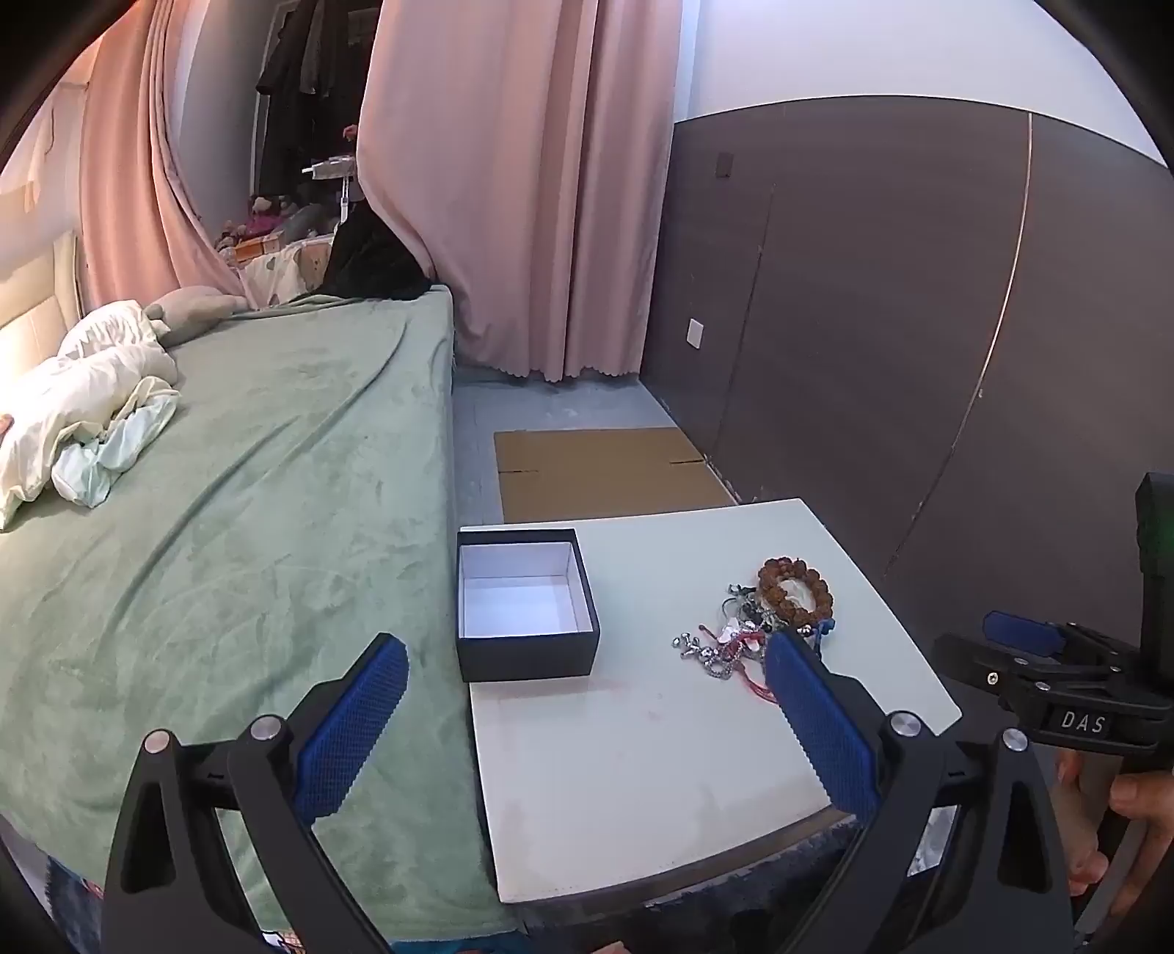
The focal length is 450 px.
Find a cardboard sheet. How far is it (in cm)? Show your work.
Position in the image: (552, 475)
Opposite edges: (498, 478), (707, 465)
Size in the image = sqrt((707 - 498)^2 + (478 - 465)^2) = 209 px
Real size ≈ 68.7 cm
Depth = focal length * real size / size in the image = 450 * 68.7 / 209 = 147.9 cm
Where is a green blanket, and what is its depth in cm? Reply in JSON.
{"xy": [283, 525], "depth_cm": 44.0}
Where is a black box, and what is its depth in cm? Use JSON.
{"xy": [527, 621], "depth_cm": 38.6}
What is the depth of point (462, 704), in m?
0.320
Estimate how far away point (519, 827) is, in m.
0.242
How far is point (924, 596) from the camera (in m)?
0.677
